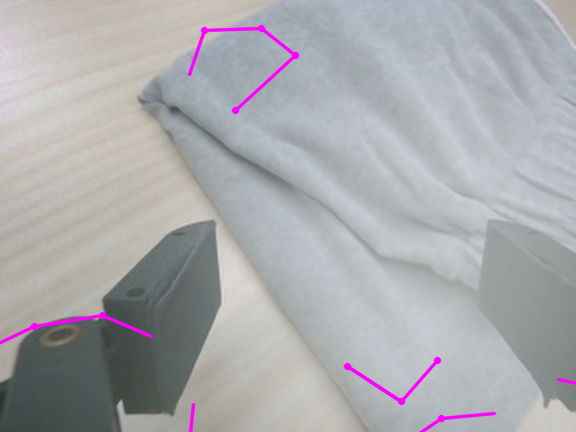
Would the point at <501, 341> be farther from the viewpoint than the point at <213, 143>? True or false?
false

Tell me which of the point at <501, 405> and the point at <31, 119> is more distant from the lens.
the point at <31, 119>

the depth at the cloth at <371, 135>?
about 15.8 centimeters

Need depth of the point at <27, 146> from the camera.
about 15.9 centimeters

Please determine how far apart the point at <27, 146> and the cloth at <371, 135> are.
about 13.5 centimeters

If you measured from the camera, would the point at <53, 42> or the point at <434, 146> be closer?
the point at <434, 146>

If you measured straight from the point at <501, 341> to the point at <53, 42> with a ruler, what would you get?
about 22.9 centimeters

